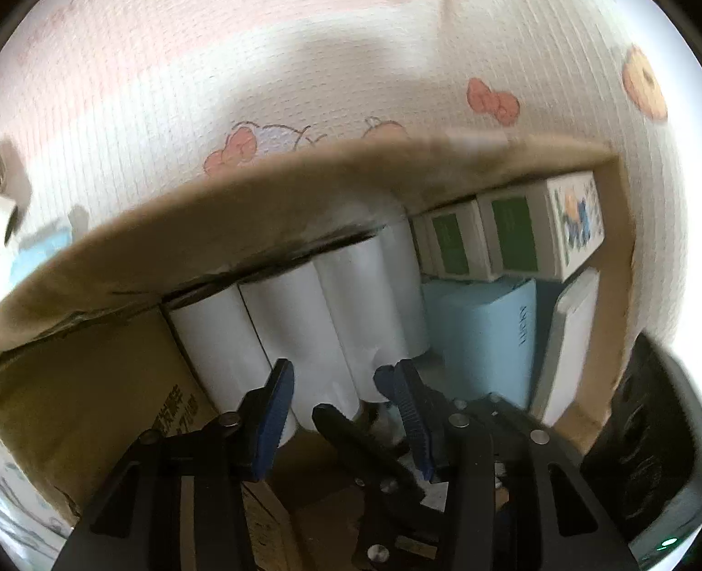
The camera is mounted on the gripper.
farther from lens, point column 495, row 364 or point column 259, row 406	point column 495, row 364
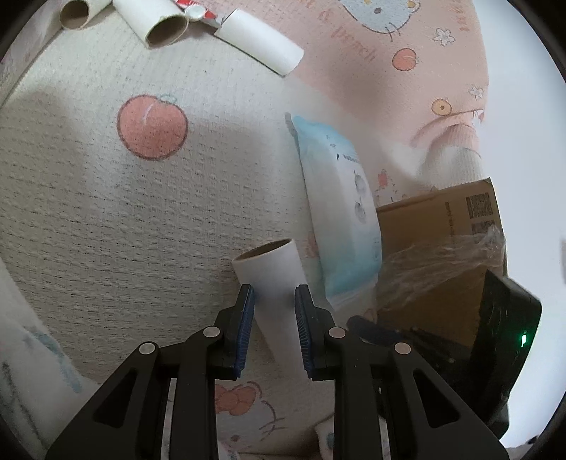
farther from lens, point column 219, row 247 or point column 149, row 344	point column 219, row 247
